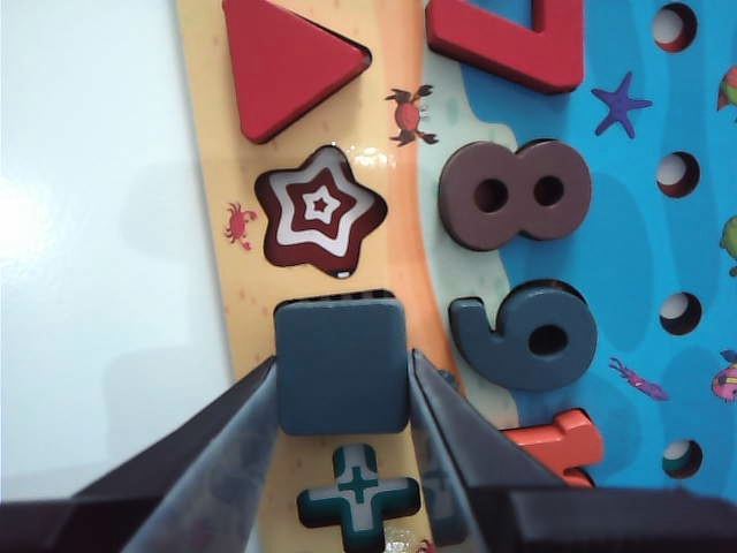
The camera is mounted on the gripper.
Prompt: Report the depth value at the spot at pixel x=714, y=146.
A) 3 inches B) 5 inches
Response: B

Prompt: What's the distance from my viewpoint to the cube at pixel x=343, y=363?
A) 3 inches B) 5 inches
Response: B

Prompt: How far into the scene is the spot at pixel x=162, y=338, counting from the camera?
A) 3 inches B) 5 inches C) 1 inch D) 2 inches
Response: B

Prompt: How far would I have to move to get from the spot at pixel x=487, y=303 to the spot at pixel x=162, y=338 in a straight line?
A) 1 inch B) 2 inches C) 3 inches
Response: C

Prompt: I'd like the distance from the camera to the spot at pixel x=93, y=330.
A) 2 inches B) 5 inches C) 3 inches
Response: B

